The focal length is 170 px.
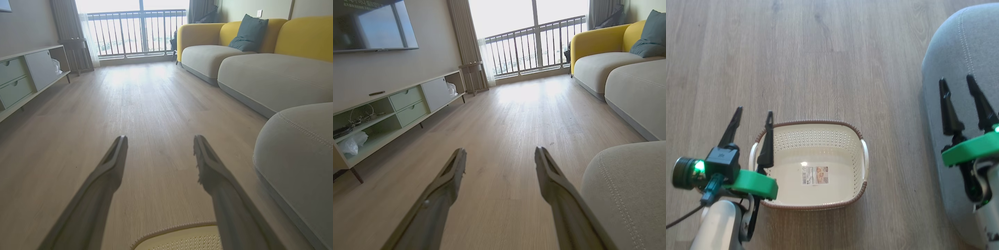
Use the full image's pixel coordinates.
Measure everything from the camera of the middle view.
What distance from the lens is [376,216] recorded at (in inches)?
32.73

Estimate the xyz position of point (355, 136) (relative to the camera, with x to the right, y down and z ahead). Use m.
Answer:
(-1.016, 0.083, 1.188)

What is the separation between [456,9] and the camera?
2.911 metres

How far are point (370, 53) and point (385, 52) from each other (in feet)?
0.584

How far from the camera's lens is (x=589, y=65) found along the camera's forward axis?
1674 mm

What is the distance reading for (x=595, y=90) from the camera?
1.520 metres

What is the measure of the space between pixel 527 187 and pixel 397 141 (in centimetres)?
148.2

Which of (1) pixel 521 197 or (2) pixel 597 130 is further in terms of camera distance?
(2) pixel 597 130

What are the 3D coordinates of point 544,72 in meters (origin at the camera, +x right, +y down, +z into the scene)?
(0.838, -0.957, 3.173)

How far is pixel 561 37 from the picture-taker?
3.084 m

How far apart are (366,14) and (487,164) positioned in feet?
5.667

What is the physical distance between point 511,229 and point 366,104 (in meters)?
1.350

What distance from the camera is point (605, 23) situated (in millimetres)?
2465

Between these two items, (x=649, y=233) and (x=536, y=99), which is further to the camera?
(x=536, y=99)

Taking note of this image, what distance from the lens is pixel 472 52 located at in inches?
123.37

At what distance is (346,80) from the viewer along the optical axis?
1.350 m

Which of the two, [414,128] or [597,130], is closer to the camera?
[597,130]
